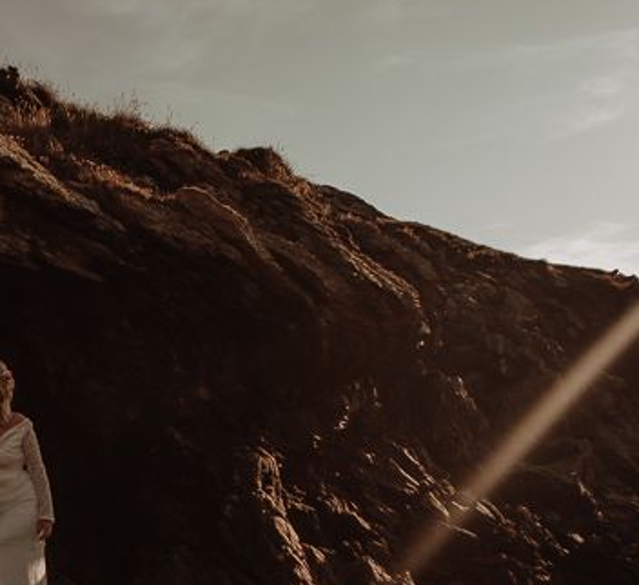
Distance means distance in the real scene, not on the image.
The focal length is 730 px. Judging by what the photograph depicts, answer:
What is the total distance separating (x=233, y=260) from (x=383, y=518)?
589 cm

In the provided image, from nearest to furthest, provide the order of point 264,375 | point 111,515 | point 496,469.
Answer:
point 111,515 → point 264,375 → point 496,469

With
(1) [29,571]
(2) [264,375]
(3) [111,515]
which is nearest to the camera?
(1) [29,571]

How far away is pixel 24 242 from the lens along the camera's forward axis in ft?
39.2

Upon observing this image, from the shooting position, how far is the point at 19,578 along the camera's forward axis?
25.3 ft

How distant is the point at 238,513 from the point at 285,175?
11281 mm

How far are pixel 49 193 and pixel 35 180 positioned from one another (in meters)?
0.32

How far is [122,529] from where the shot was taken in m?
12.1

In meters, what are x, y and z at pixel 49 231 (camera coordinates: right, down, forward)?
(-4.68, -1.08, 12.28)

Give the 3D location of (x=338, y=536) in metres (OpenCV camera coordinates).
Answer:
(0.36, 4.56, 13.38)

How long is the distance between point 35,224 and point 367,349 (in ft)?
24.2

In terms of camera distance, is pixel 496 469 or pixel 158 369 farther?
pixel 496 469

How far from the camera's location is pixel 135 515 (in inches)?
481

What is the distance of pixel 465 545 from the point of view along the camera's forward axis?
15.1 metres

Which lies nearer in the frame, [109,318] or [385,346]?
[109,318]

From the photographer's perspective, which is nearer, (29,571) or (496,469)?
(29,571)

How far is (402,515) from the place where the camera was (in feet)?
48.6

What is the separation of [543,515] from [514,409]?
4467 millimetres

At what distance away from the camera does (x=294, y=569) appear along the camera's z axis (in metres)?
11.9

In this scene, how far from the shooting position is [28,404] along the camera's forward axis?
40.0 ft

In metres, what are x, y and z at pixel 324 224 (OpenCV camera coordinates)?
(0.02, -1.49, 17.23)

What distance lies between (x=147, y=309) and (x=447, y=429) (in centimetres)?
854

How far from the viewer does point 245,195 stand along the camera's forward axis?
1731 centimetres
